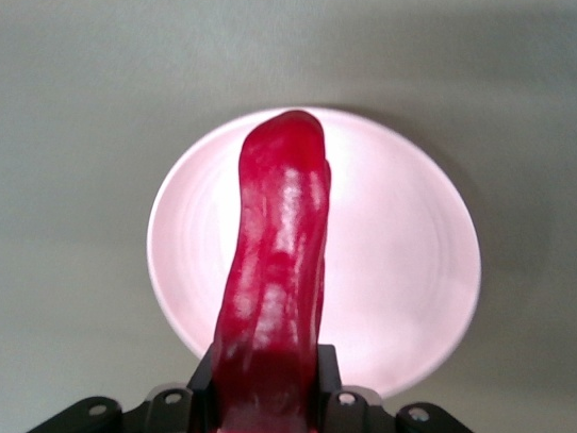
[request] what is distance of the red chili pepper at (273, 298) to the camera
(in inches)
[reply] 4.6 inches.
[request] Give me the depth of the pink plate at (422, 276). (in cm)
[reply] 25.1 centimetres.
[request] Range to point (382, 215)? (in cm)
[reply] 24.3 centimetres.
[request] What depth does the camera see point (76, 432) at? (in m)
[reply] 0.101 metres.
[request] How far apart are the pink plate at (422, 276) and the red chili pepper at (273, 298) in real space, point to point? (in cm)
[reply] 16.0 centimetres.
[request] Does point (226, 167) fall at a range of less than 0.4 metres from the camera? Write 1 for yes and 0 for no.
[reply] 1
